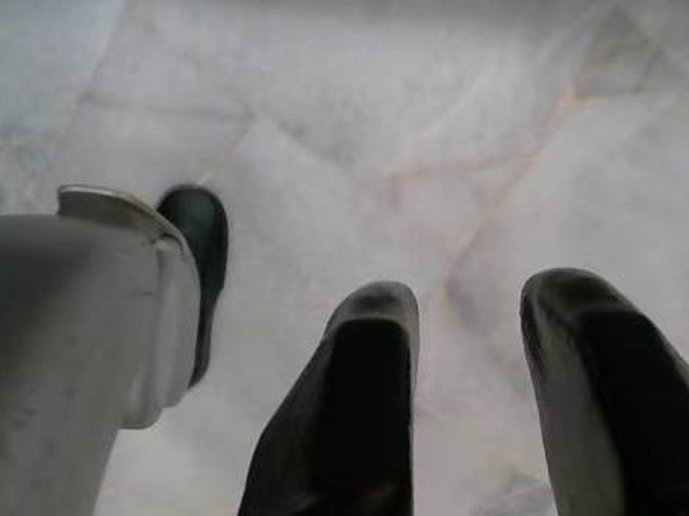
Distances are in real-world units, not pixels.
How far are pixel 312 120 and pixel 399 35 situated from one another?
117 mm

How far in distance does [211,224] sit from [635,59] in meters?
0.479

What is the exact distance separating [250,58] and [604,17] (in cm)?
36.9

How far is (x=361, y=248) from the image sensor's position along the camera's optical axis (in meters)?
0.635

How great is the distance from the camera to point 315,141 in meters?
0.609

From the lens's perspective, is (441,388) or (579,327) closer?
(579,327)

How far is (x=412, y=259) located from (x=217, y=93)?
0.252 metres

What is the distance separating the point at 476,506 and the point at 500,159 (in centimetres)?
40.6

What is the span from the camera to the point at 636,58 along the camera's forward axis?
2.148 feet

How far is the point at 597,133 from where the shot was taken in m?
0.661

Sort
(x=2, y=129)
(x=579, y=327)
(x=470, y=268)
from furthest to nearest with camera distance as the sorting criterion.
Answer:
(x=470, y=268) > (x=2, y=129) > (x=579, y=327)

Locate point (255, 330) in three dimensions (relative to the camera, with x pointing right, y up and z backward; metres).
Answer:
(-0.091, -0.075, -0.630)

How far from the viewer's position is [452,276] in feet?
2.160

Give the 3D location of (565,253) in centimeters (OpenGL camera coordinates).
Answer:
(24.9, 0.5, -68.0)

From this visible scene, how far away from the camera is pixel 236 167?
1.970ft

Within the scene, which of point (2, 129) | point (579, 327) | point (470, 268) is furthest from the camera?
point (470, 268)

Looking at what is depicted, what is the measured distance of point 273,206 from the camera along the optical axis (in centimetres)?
61.3

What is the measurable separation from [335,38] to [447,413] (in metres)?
0.417

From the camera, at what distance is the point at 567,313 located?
0.264 feet

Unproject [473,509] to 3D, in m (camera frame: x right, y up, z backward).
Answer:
(0.154, -0.301, -0.711)

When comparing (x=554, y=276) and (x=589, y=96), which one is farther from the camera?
(x=589, y=96)

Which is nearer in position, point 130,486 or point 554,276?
point 554,276

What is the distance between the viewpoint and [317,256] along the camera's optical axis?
2.063 ft
